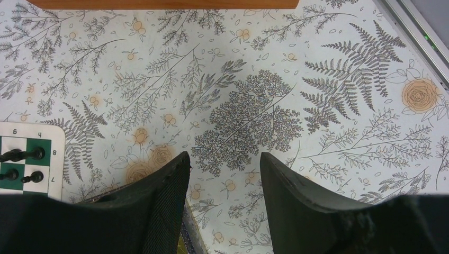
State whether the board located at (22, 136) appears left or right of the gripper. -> Left
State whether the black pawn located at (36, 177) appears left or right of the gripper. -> Left
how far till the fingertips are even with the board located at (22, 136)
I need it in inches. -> 4.5 inches
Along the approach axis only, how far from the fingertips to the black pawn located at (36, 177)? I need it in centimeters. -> 6.6 centimeters
